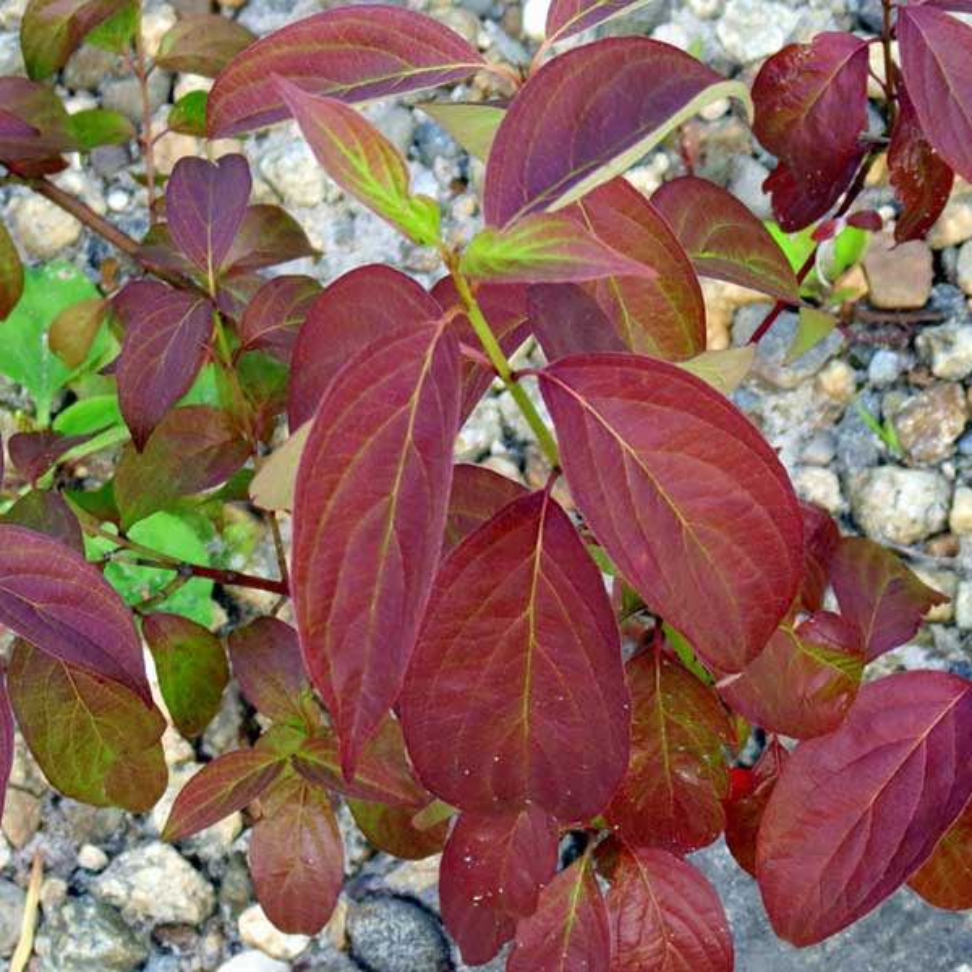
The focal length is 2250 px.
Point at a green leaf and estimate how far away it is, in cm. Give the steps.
Location: (187, 669)
Edge pixels: (170, 614), (203, 731)
Apparent span = sqrt((203 - 170)**2 + (731 - 614)**2) = 122 px
Physical span ~ 2.8 cm
Depth = focal length * physical span / apparent span = 2250 * 2.8 / 122 = 51.6 cm
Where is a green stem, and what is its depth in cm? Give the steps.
Location: (504, 366)
Edge pixels: (446, 258), (558, 467)
Apparent span = sqrt((558 - 446)**2 + (467 - 258)**2) = 237 px
Physical span ~ 4.2 cm
Depth = focal length * physical span / apparent span = 2250 * 4.2 / 237 = 39.9 cm
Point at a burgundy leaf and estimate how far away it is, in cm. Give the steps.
Location: (373, 522)
Edge pixels: (347, 775), (405, 328)
Apparent span = sqrt((405 - 347)**2 + (775 - 328)**2) = 451 px
Physical span ~ 7.4 cm
Depth = focal length * physical span / apparent span = 2250 * 7.4 / 451 = 36.9 cm
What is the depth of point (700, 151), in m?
0.708
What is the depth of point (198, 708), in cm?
53.6
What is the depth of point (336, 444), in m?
0.365
